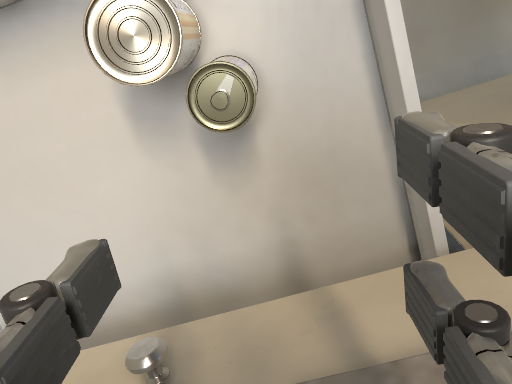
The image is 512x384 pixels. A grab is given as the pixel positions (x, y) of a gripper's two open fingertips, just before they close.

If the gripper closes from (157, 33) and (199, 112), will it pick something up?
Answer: No

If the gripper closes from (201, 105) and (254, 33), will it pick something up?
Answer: No

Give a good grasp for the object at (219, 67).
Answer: [[186, 65], [261, 119]]

